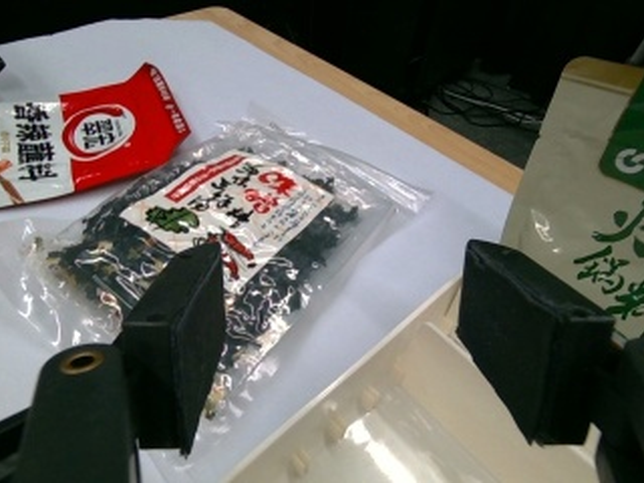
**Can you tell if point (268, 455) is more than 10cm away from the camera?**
Yes

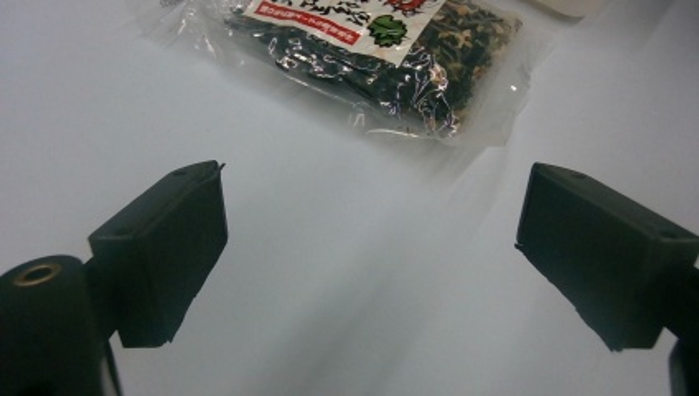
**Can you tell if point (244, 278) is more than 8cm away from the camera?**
Yes

